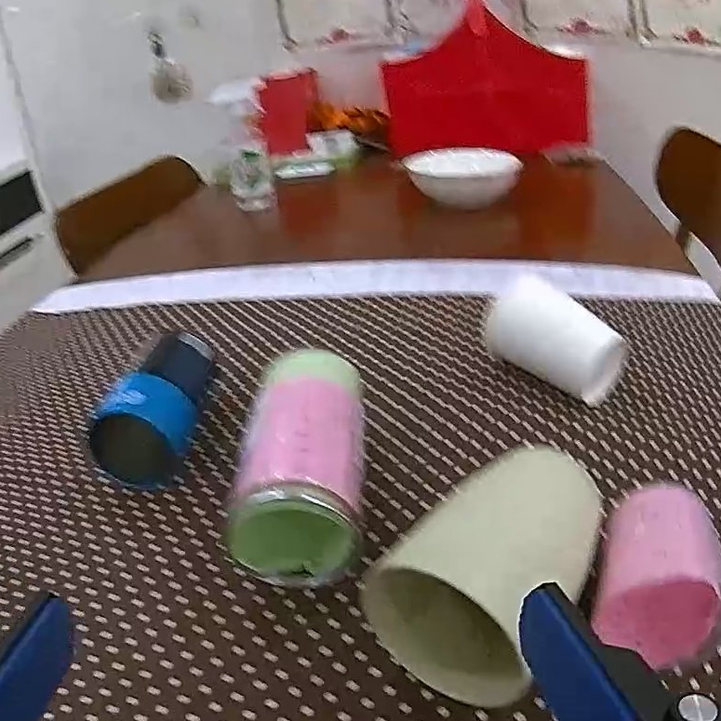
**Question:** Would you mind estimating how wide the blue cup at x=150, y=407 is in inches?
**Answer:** 2.5

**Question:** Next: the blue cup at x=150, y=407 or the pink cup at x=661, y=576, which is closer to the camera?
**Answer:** pink cup

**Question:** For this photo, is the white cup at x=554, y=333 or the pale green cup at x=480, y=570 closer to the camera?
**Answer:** pale green cup

